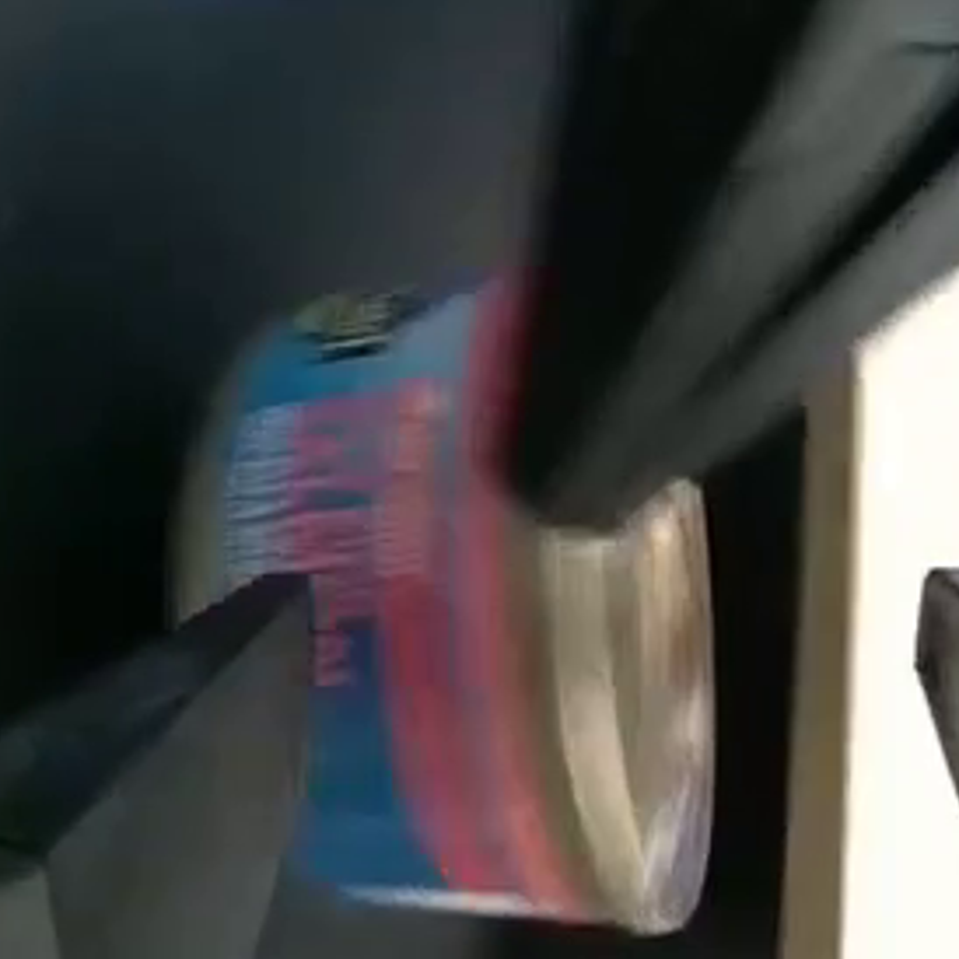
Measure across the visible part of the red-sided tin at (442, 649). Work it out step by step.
Actual span ≈ 6.6 cm
Opposite edges: (442, 299), (442, 908)
Span in pixels = 908 - 299 = 609 px
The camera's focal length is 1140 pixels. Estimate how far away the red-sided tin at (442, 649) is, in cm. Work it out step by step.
Depth = focal length * actual span / span in pixels = 1140 * 6.6 / 609 = 12.4 cm
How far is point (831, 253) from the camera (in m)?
0.096
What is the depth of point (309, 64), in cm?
19.9
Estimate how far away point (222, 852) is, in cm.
8.2
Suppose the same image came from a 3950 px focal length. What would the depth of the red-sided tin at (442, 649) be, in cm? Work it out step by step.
Depth = focal length * actual span / span in pixels = 3950 * 6.6 / 609 = 42.8 cm
